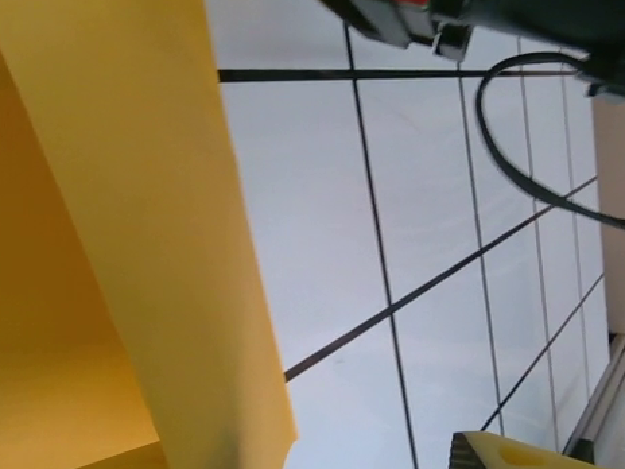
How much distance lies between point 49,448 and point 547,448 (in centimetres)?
37.9

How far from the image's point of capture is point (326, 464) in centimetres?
19.6

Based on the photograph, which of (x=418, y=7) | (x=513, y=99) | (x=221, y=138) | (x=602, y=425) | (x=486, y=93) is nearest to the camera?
(x=418, y=7)

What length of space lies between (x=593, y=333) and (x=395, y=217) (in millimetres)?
367

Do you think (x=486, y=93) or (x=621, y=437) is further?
(x=621, y=437)

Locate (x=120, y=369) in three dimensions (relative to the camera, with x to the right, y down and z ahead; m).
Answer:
(-0.049, 0.035, 0.137)

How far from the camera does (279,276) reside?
18.1 cm

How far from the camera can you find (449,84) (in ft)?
0.922

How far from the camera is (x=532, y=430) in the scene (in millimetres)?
367

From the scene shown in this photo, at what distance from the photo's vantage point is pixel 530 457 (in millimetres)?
76

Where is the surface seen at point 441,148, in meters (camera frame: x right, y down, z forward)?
(0.066, -0.044, 0.273)

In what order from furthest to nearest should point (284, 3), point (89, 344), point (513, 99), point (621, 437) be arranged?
point (621, 437) > point (513, 99) > point (284, 3) > point (89, 344)

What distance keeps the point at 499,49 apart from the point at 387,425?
0.241m

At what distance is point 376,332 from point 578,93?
14.58 inches

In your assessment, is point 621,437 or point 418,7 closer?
point 418,7

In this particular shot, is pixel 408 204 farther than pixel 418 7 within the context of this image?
Yes

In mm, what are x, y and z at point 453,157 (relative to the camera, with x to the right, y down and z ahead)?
(75, -41, 282)

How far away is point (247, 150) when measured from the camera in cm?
17.3

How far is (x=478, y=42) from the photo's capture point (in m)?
0.311

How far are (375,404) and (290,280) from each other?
74 millimetres

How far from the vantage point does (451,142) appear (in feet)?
0.926

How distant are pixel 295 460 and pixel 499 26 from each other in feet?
0.490

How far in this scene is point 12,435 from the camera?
11.7 centimetres
